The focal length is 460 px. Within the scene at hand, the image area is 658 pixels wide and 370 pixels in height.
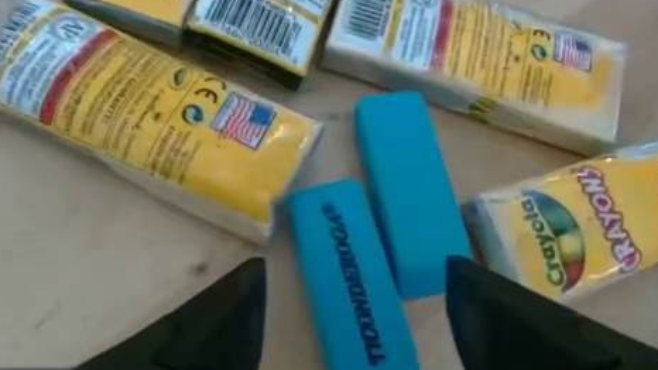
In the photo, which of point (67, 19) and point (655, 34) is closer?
point (67, 19)

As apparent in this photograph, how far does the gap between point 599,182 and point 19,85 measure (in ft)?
0.499

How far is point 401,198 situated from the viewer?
118mm

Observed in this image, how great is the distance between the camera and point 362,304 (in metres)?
0.108

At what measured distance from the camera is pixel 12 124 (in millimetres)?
118

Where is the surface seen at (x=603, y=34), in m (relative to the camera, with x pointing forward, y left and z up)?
(0.168, -0.099, 0.054)

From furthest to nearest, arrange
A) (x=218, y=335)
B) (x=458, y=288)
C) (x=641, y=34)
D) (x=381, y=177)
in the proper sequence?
(x=641, y=34) > (x=381, y=177) > (x=458, y=288) > (x=218, y=335)

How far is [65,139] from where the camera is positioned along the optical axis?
104 millimetres

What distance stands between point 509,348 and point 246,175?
68 mm

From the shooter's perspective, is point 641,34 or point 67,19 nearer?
point 67,19

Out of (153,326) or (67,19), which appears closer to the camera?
(153,326)

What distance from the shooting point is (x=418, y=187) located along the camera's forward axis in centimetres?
11.9

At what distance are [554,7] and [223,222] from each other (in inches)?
5.52

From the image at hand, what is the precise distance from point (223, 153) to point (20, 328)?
0.210 ft

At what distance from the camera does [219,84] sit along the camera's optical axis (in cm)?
11.5

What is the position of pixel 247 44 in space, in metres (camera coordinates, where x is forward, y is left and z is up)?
(0.121, 0.022, 0.037)

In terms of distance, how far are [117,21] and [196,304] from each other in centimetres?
8.5

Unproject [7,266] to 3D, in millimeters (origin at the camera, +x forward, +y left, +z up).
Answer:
(108, 79, -20)

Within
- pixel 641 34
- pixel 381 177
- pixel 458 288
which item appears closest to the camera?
pixel 458 288

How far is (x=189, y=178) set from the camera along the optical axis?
108mm

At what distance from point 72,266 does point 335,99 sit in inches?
3.36

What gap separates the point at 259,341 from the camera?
9.4 centimetres

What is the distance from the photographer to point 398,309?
0.109m
